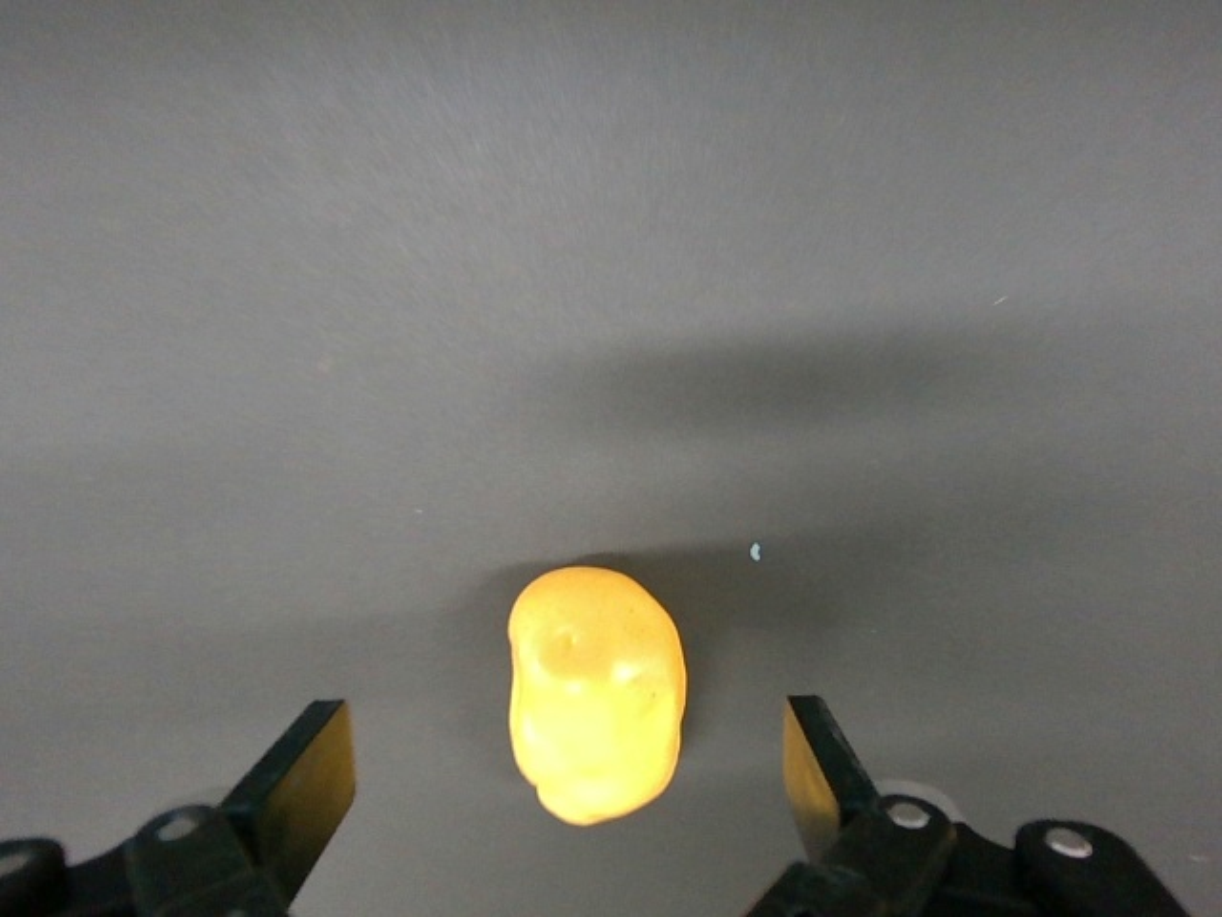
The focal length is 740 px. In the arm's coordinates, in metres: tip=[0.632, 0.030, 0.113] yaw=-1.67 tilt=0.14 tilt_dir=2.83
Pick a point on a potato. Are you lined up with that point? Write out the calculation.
Potato: at (594, 692)
Spot straight below the gripper: (592, 602)
Offset right in the picture ≈ 0.000 m
Offset up in the picture ≈ -0.025 m
Picture right, in the arm's axes = (cos(yaw), sin(yaw)) = (cos(-1.67), sin(-1.67)) = (-0.099, -0.995)
Picture up, in the arm's axes = (-sin(yaw), cos(yaw)) = (0.995, -0.099)
Move = offset right * picture right + offset up * picture up = 0.000 * (-0.099, -0.995) + (-0.025) * (0.995, -0.099) = (-0.025, 0.002) m
Target = tip + move = (0.632, 0.030) + (-0.025, 0.002) = (0.607, 0.032) m
Distance to move = sqrt((-0.025)^2 + 0.002^2) = 0.025 m
Lined up (within 0.02 m)? 0.025 >= 0.02, so no
